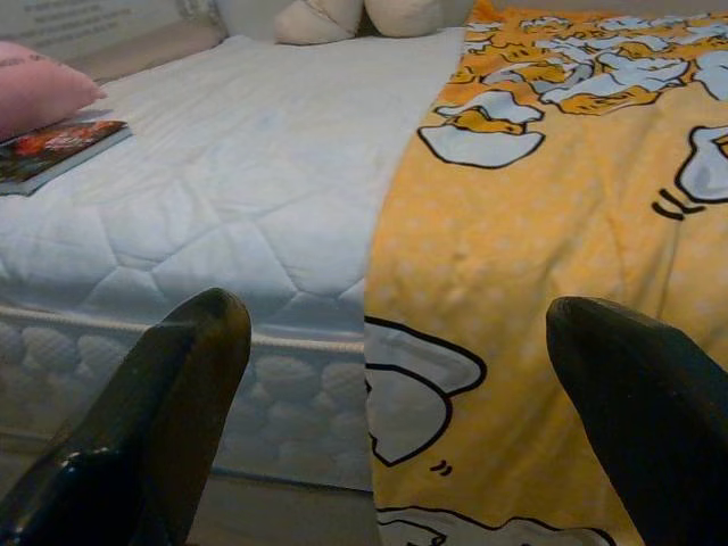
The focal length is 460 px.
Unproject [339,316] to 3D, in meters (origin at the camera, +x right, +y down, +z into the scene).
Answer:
(-0.020, 0.041, 0.395)

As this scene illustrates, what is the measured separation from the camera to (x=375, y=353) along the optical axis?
387 mm

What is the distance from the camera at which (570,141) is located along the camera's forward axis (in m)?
0.475

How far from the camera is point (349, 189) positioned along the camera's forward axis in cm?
46.5

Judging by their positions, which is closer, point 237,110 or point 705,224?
point 705,224

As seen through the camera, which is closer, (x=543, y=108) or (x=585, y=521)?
(x=585, y=521)

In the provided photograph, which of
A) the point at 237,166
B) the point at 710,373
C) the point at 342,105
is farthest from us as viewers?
the point at 342,105

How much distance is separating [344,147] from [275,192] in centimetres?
12.3

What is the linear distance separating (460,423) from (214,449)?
338 mm

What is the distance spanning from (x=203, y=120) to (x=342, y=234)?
16.76 inches

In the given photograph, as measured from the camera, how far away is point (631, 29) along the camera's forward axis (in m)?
1.009

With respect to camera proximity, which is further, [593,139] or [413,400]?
[593,139]

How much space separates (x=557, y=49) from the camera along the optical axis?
882 millimetres

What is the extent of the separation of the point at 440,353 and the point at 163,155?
446 mm

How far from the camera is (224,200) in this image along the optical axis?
1.559 feet

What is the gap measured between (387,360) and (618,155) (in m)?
0.294

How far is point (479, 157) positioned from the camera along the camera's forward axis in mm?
474

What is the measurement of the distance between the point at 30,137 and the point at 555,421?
760 millimetres

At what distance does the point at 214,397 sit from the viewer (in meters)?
0.080

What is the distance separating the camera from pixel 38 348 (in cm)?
49.3

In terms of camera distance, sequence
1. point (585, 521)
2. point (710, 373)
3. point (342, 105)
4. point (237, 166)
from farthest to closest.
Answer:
point (342, 105) → point (237, 166) → point (585, 521) → point (710, 373)

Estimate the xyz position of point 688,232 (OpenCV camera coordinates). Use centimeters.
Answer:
(24.8, -2.7, 35.0)

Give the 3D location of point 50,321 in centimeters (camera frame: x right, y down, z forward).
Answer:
(-32.1, 5.4, 47.3)
